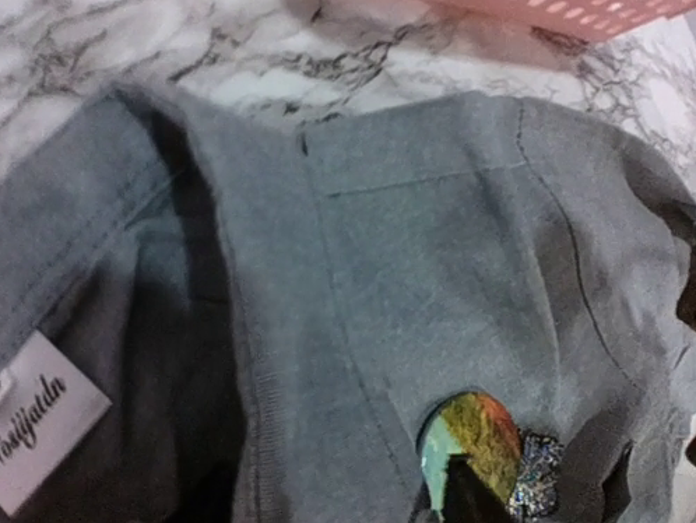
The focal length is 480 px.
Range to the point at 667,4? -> 16.9 centimetres.
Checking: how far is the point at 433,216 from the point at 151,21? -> 9.6 centimetres.
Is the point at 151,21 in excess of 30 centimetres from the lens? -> No.
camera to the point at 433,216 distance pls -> 13.7 centimetres.
